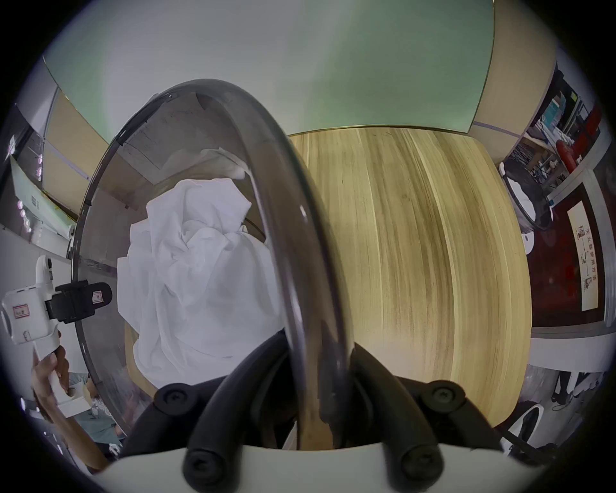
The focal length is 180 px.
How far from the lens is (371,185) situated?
0.352 m

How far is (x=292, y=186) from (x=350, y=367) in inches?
3.00

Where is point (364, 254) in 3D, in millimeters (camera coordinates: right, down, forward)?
(100, 14, 313)

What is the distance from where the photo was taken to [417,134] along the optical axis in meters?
0.372

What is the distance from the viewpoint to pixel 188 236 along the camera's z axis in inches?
6.70

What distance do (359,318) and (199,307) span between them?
9.36 inches

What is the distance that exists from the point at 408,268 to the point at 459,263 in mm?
113

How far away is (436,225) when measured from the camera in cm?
29.9

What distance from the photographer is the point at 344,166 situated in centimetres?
38.0

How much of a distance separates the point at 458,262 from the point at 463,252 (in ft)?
0.075

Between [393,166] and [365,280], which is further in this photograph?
[393,166]

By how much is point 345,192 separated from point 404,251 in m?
0.164

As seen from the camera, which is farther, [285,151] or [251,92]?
[251,92]

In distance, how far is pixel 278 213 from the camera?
0.208 feet

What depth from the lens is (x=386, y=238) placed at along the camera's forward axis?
0.313m

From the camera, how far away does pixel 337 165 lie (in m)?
0.384

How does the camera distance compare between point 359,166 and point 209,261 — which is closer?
point 209,261

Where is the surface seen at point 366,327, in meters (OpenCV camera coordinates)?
(0.097, 0.134, 0.274)

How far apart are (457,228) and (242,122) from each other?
1.302 ft

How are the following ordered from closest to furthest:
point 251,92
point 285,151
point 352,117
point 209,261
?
point 285,151, point 209,261, point 251,92, point 352,117

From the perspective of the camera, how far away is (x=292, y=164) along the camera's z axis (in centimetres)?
6.7

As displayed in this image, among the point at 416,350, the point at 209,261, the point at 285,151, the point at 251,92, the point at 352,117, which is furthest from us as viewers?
the point at 352,117

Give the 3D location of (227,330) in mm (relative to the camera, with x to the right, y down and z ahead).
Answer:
(-79, 83, 157)
